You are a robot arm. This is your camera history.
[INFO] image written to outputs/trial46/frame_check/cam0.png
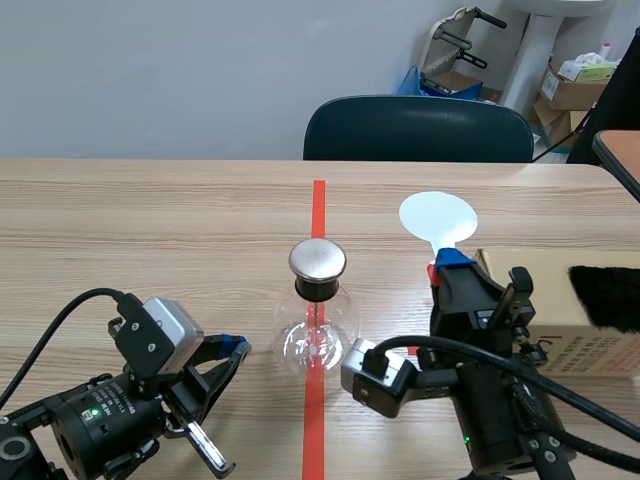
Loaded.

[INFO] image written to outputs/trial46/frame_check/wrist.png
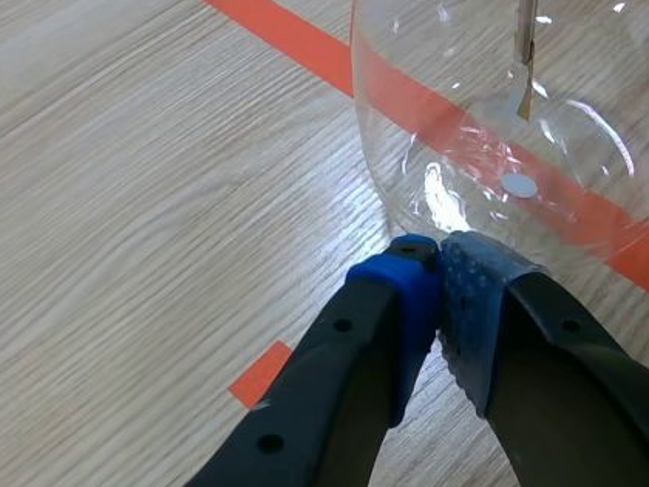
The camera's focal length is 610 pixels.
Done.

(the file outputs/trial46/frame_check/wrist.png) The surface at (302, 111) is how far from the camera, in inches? 9 inches
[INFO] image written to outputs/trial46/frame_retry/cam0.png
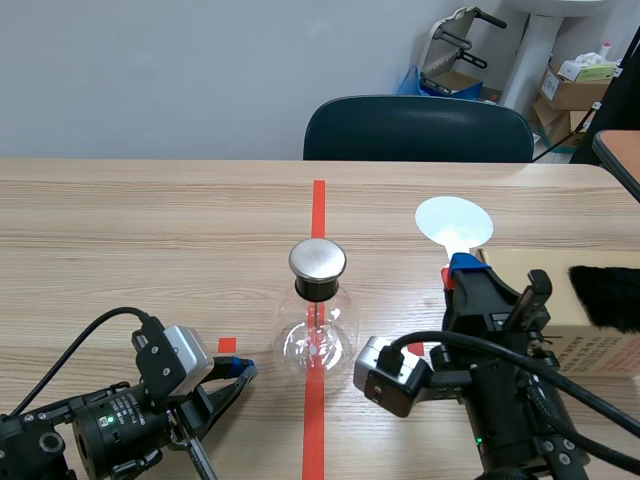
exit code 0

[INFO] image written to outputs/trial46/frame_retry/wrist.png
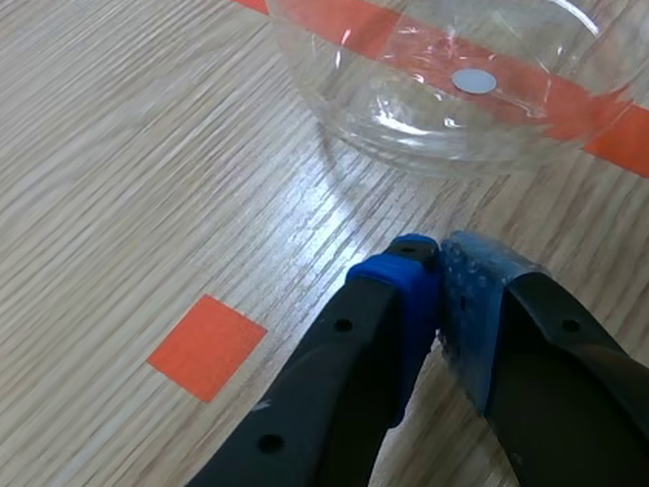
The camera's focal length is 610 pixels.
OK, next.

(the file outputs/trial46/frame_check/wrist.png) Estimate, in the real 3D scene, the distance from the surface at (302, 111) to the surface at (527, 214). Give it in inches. 4 inches
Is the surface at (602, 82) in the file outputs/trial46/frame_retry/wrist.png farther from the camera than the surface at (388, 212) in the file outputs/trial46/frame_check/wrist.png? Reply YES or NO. NO
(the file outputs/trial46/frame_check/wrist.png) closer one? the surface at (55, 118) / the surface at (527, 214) The surface at (527, 214)
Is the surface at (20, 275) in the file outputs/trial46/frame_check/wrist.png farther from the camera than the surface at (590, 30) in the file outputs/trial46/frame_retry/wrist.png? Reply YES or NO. YES
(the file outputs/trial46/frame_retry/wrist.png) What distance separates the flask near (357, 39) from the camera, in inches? 7 inches
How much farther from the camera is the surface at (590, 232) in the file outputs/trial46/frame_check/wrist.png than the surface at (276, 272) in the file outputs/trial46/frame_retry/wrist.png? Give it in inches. 1 inch
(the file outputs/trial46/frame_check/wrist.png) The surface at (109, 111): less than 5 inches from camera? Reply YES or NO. NO
